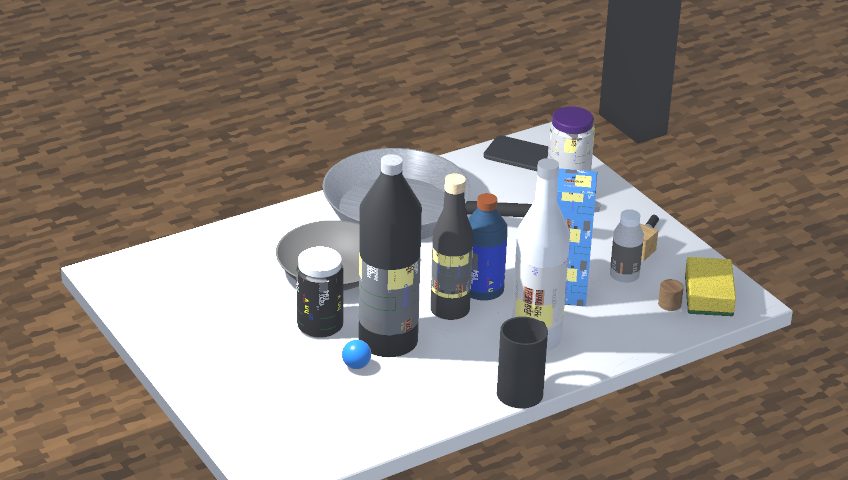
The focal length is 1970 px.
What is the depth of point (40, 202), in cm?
434.6
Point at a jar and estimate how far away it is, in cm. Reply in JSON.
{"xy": [320, 292], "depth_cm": 286.3}
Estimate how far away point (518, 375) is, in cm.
275.6
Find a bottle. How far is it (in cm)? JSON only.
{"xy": [389, 263], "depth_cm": 278.8}
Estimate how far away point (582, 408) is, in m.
3.789
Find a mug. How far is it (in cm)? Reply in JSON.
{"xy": [522, 362], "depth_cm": 274.3}
